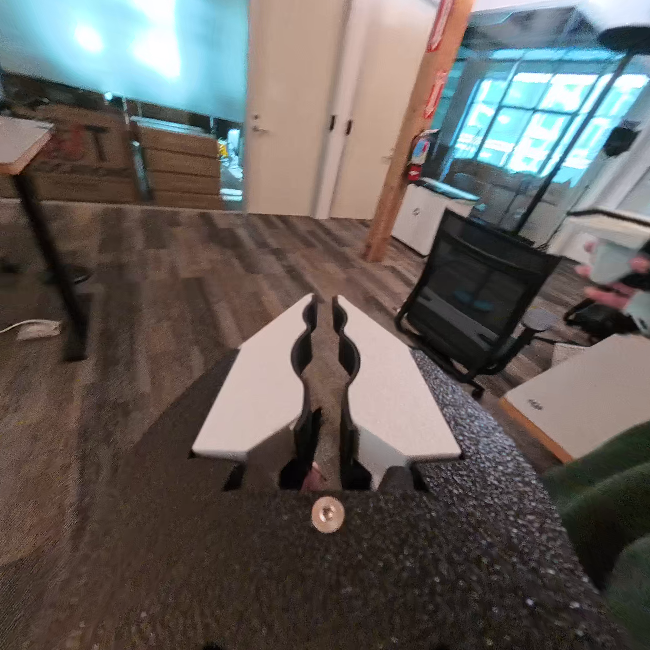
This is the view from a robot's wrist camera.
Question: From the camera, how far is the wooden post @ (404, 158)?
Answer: I'd estimate 2.43 m.

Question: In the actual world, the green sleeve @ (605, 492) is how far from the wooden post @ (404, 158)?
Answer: Looks like 2.79 m.

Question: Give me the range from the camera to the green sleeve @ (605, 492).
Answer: It's roughly 0.20 m from the lens.

